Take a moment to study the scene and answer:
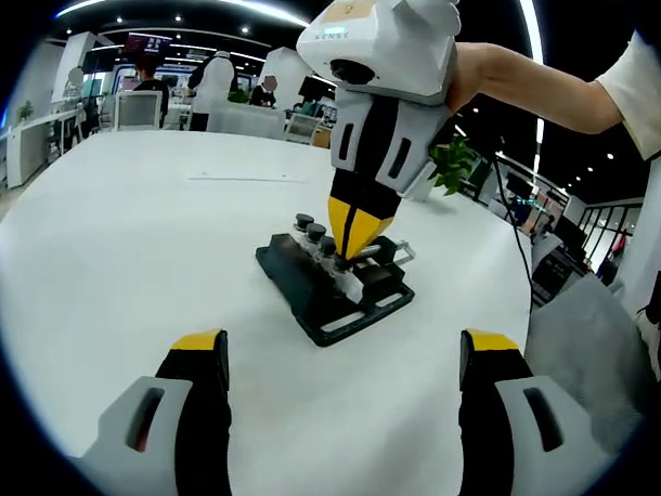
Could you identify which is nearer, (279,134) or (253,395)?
(253,395)

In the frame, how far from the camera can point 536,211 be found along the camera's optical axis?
10.819 ft

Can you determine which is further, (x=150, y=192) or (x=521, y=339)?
(x=150, y=192)

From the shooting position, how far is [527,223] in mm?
3490

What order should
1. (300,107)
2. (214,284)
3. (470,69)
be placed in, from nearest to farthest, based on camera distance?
(470,69) < (214,284) < (300,107)

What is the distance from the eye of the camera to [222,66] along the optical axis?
4.681 ft

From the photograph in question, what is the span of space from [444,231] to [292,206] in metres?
0.415

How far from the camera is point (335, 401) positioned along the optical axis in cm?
14.1

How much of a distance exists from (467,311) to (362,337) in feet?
0.615

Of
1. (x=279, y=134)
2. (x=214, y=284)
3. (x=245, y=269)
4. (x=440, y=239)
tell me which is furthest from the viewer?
(x=279, y=134)

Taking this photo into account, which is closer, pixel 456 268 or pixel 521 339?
pixel 521 339

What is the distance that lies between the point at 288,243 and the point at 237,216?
14.6 cm

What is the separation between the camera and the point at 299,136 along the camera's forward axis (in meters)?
2.617

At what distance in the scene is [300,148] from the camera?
0.982m

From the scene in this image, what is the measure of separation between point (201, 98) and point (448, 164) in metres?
2.115

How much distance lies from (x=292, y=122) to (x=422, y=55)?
2847 millimetres

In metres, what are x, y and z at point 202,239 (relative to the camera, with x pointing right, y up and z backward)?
(-0.156, 0.008, -0.247)

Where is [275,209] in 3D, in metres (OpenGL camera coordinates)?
(-0.093, 0.065, -0.377)

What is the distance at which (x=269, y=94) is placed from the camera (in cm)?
281.6

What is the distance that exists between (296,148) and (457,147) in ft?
2.196

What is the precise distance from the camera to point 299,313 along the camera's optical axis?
0.194 meters

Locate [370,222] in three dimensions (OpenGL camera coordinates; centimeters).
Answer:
(2.7, 1.7, -15.5)

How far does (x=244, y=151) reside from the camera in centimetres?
67.0
